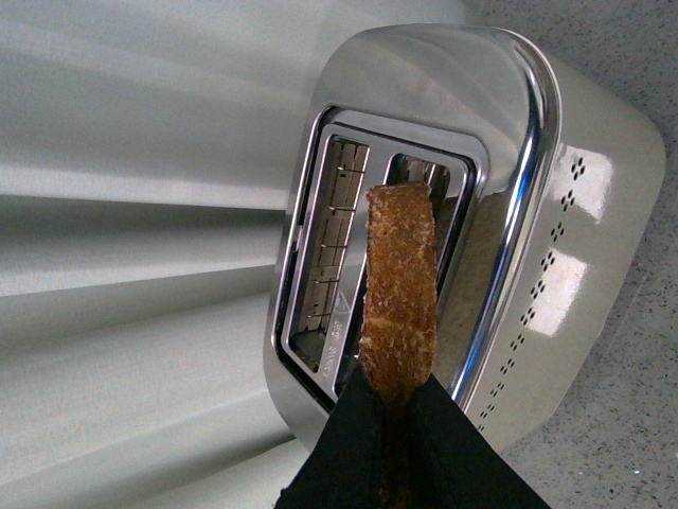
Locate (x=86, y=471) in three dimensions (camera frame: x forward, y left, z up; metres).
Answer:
(0.358, 0.217, -0.181)

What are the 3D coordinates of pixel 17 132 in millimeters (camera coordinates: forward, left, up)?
(245, 189, 75)

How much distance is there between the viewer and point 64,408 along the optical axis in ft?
0.932

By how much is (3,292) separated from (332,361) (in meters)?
0.206

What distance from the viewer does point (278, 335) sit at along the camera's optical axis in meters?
0.298

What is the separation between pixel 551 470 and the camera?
339 mm

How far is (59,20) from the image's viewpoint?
24.7cm

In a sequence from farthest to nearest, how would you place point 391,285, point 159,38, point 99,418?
1. point 99,418
2. point 159,38
3. point 391,285

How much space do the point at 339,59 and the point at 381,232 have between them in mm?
174

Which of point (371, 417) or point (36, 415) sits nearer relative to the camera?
point (371, 417)

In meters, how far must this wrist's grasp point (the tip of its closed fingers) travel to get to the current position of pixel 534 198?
0.097

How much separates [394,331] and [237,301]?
0.302m

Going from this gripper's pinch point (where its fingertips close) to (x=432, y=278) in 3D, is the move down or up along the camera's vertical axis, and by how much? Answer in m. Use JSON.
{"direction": "up", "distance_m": 0.019}

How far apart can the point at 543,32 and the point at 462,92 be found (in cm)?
21.8

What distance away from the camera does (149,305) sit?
331mm

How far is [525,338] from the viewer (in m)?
0.198

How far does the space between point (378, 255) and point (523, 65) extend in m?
0.111

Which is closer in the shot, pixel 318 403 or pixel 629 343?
pixel 318 403

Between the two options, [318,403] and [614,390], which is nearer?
[318,403]

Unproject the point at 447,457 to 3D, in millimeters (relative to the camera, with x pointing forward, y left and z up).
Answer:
(65, -17, -31)

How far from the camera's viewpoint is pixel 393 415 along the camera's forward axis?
3.10 inches

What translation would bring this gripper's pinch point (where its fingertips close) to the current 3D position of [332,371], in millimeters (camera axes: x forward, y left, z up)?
(148, 12, -43)

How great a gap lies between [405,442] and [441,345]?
0.363 ft

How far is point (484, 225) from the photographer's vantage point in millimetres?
165

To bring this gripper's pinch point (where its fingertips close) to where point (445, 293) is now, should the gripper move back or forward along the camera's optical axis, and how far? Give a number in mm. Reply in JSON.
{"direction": "forward", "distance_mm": 80}

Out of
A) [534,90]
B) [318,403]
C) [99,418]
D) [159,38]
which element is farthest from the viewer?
[99,418]

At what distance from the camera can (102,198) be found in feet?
0.883
